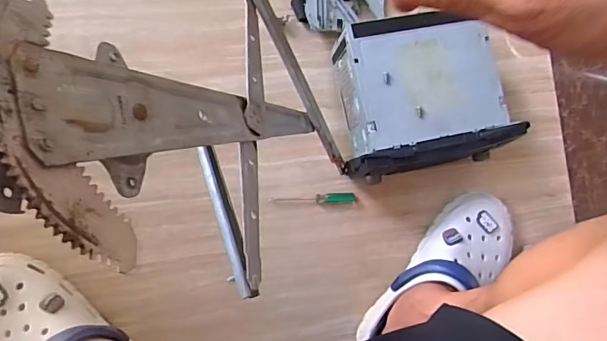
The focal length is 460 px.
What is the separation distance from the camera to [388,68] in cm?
52.9

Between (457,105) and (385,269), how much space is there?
9.75 inches

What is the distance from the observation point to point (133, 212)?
1.968 feet

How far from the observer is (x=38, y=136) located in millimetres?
234

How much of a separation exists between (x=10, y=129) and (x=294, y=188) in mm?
423

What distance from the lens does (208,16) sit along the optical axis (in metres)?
0.61

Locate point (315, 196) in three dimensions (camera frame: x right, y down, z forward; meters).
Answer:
(0.016, 0.035, 0.623)

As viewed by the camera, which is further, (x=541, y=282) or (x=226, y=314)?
(x=226, y=314)

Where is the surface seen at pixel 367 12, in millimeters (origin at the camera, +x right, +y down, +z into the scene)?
(89, -219, 629)

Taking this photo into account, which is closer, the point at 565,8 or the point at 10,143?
the point at 565,8

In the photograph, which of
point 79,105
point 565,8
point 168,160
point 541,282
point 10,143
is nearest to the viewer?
point 565,8

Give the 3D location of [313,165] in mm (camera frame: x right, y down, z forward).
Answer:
(14, -7, 620)

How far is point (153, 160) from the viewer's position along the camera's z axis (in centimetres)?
60.0

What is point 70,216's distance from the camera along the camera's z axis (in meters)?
0.25

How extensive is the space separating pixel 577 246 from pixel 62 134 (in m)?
0.35

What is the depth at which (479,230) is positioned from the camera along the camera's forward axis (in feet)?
1.92

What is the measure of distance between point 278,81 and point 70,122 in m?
0.39

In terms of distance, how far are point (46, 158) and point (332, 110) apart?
427 mm

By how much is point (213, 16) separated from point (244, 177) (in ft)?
0.96

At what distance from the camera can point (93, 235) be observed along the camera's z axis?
0.26 metres

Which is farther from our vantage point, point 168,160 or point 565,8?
point 168,160

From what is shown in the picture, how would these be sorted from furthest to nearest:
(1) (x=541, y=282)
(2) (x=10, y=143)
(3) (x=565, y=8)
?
(1) (x=541, y=282) > (2) (x=10, y=143) > (3) (x=565, y=8)

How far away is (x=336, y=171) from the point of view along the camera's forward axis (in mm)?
614
